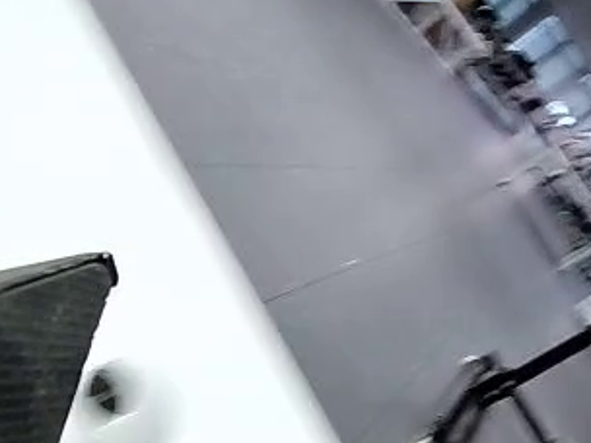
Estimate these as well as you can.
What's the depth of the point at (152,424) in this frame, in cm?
29.7 centimetres
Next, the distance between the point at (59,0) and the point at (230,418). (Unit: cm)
31.9 centimetres
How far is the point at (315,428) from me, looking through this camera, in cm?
38.3 centimetres
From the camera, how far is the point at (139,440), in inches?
11.3 inches
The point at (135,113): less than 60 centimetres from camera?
yes
